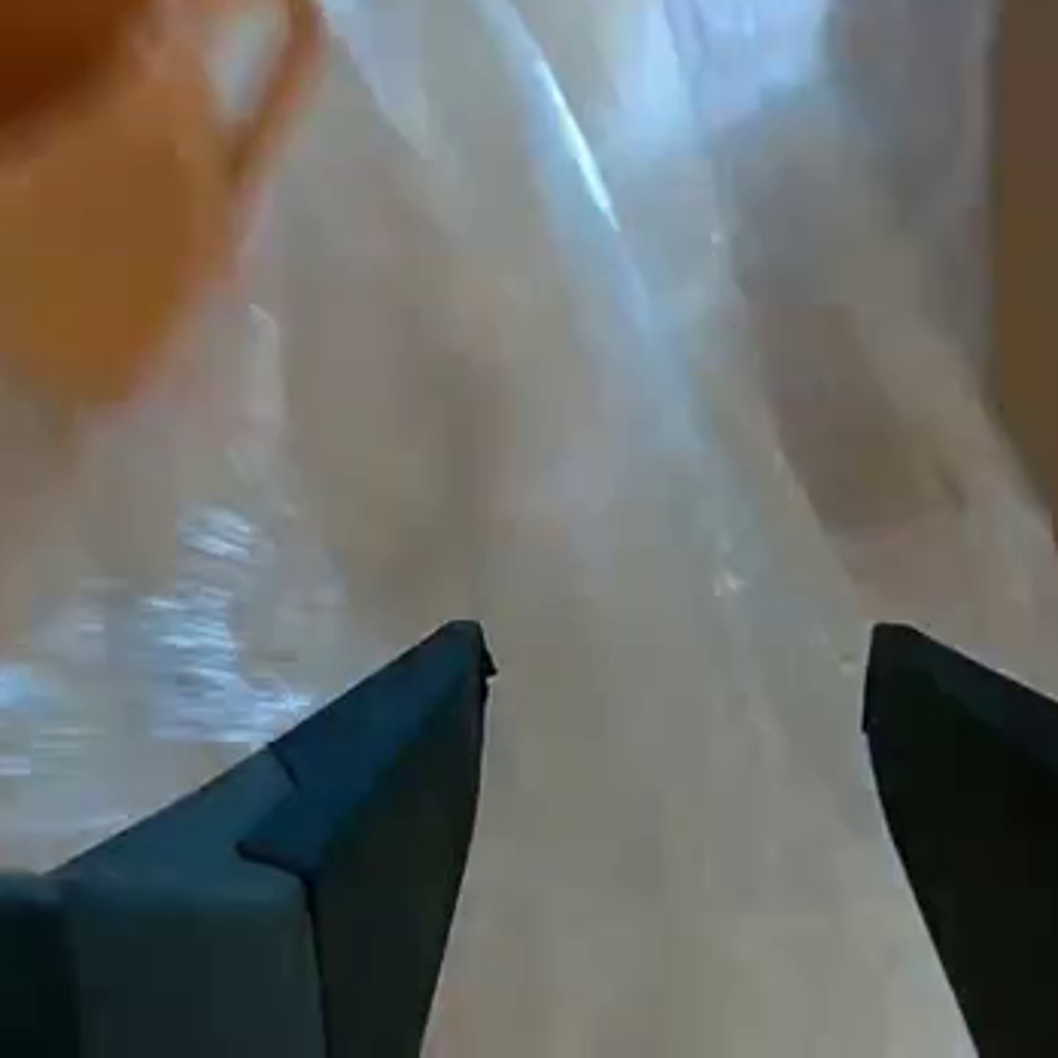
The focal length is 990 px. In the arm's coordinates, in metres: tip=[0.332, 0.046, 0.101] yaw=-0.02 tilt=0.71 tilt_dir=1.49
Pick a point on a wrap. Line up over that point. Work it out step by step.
Wrap: at (646, 421)
Spot straight below the gripper: (629, 779)
Gap right in the picture ≈ 0.004 m
Gap up in the picture ≈ 0.089 m
Picture right, in the arm's axes = (cos(yaw), sin(yaw)) = (cos(-0.02), sin(-0.02)) = (1.000, -0.020)
Picture up, in the arm's axes = (-sin(yaw), cos(yaw)) = (0.020, 1.000)
Move = gap right * picture right + gap up * picture up = 0.004 * (1.000, -0.020) + 0.089 * (0.020, 1.000) = (0.006, 0.089) m
New position = tip + move = (0.332, 0.046) + (0.006, 0.089) = (0.338, 0.135) m
Length of the move = sqrt(0.006^2 + 0.089^2) = 0.089 m
Lined up before the move (within 0.02 m)? 0.089 >= 0.02, so no
